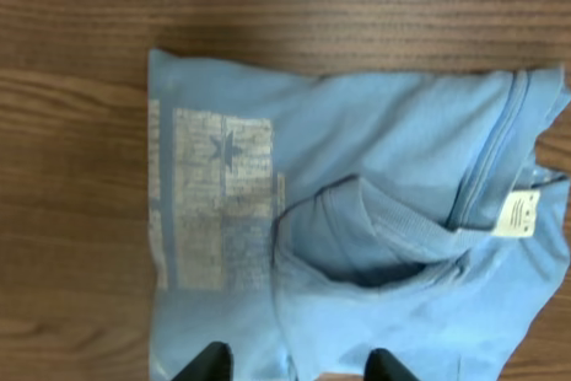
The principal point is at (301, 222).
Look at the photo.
**camera frame (x right, y down, z forward): where is the label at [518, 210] relative to the fingertip point, in inches?**
(4.7, -1.6, 4.8)

